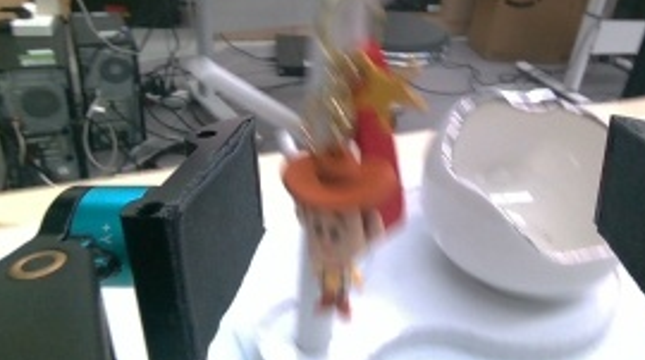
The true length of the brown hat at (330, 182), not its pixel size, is 4 centimetres.
